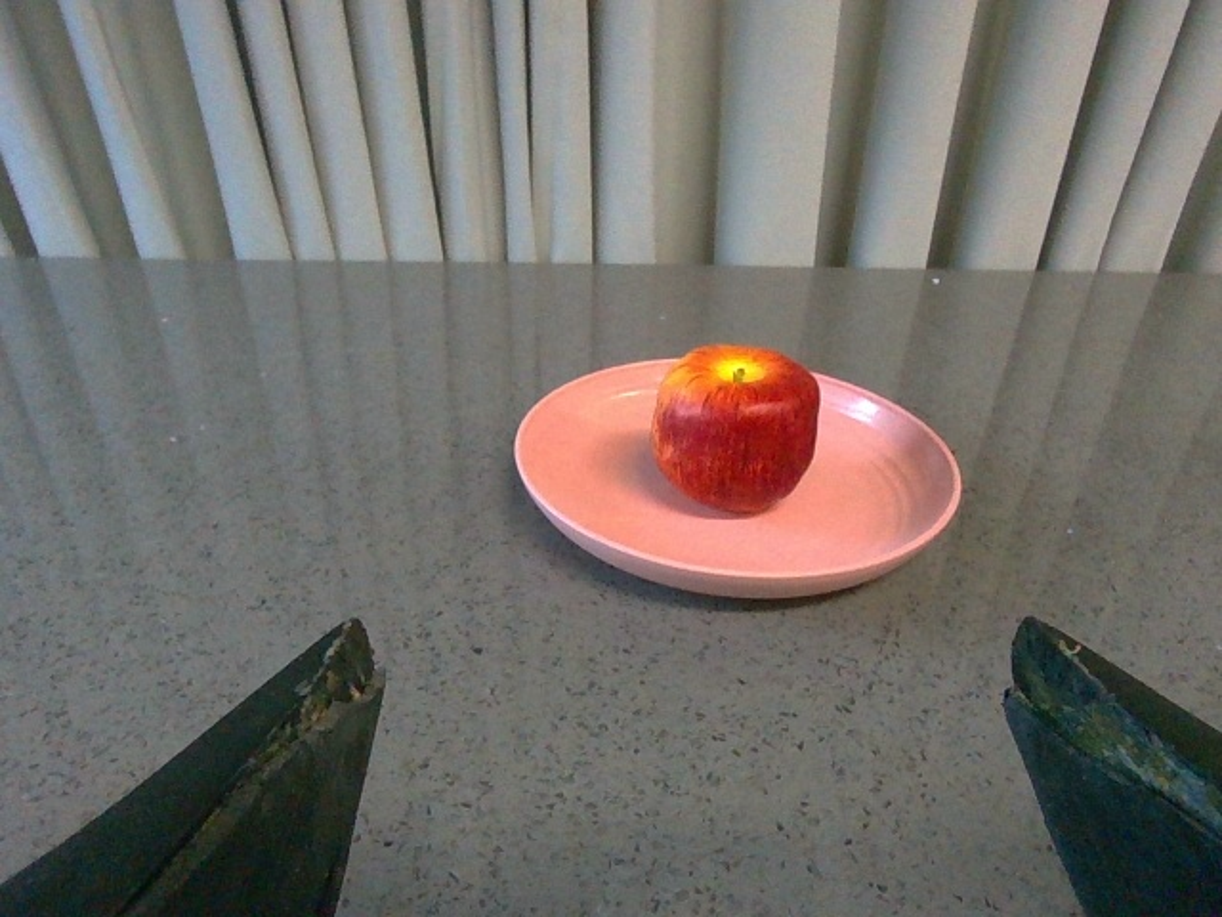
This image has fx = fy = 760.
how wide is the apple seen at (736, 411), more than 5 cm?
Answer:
yes
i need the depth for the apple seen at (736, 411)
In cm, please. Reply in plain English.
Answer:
The apple seen at (736, 411) sits 29.8 cm from the camera.
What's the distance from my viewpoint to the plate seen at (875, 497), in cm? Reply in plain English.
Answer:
In this image, the depth of the plate seen at (875, 497) is roughly 34.8 cm.
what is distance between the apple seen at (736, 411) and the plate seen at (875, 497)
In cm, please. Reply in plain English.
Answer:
As the crow flies, the apple seen at (736, 411) to the plate seen at (875, 497) is 9.4 cm.
